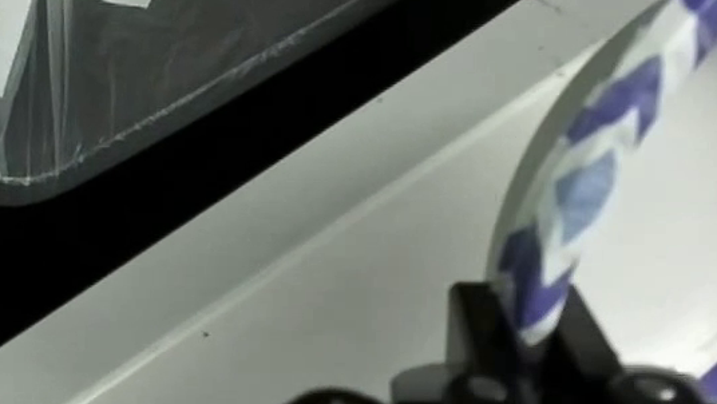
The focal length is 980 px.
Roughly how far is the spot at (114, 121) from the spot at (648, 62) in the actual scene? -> 468 millimetres
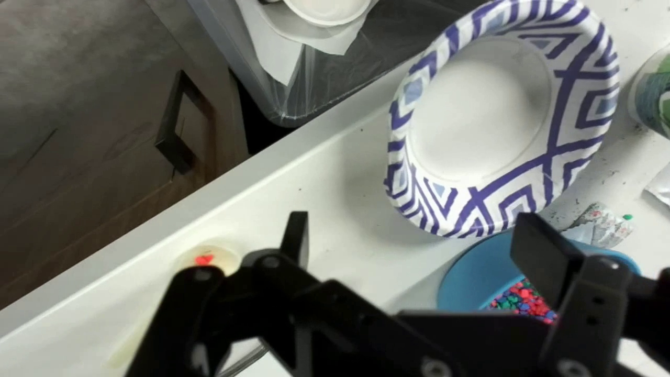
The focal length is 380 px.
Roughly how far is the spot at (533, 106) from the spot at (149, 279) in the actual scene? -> 270 millimetres
